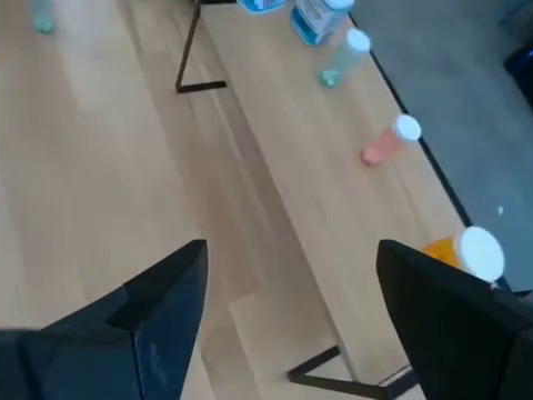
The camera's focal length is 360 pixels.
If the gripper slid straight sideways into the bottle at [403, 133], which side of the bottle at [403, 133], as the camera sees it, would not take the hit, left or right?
right
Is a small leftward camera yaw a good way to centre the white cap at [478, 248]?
no
